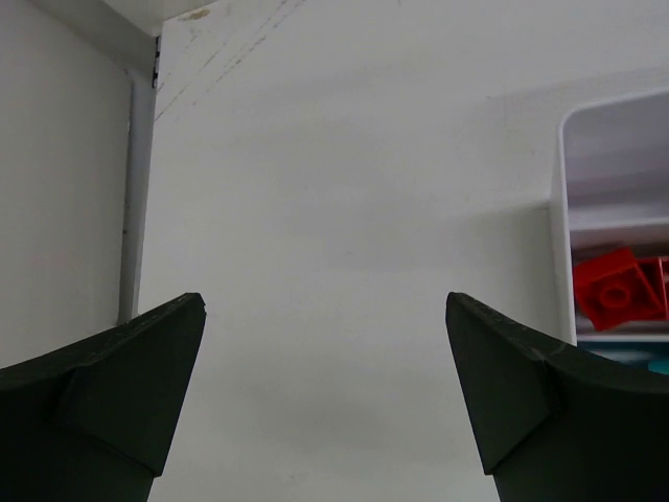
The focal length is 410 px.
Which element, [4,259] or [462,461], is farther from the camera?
[4,259]

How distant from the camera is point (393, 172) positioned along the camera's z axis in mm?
345

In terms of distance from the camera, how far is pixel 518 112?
0.311m

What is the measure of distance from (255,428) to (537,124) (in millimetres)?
342

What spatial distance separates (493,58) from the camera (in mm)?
324

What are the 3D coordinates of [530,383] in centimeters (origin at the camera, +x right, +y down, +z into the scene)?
(4.1, 2.7, 8.5)

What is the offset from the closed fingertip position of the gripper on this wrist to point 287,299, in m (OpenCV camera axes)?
(-0.039, 0.022, 0.219)

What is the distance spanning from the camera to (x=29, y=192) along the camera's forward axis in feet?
1.431

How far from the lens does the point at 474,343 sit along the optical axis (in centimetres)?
12.1

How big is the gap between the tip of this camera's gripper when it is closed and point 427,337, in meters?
0.187

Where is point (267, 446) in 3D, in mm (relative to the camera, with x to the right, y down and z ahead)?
(-62, 166, 357)

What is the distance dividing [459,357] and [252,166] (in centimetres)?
32.2

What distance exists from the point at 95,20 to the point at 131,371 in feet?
1.847

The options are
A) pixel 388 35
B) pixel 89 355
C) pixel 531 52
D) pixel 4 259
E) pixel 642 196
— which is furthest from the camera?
pixel 4 259

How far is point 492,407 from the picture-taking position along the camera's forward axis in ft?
0.349

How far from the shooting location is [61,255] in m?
0.465

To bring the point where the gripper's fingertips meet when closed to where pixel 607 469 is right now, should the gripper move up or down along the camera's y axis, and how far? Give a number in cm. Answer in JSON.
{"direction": "down", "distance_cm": 1.7}

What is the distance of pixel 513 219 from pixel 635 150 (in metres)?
0.099

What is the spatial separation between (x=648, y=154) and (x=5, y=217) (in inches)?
21.30

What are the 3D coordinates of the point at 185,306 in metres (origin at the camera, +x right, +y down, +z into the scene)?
(-0.051, 0.017, 0.136)

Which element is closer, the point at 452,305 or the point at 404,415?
the point at 452,305

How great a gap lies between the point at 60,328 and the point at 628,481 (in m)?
0.536

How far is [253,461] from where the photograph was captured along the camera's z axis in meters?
0.360

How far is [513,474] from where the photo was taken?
94mm

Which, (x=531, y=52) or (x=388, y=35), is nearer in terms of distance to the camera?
(x=531, y=52)

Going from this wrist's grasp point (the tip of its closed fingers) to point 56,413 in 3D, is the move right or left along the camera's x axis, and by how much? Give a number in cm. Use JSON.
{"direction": "left", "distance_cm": 4.6}

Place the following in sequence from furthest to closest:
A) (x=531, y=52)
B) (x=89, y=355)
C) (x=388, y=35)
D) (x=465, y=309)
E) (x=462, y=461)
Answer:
(x=388, y=35)
(x=531, y=52)
(x=462, y=461)
(x=465, y=309)
(x=89, y=355)
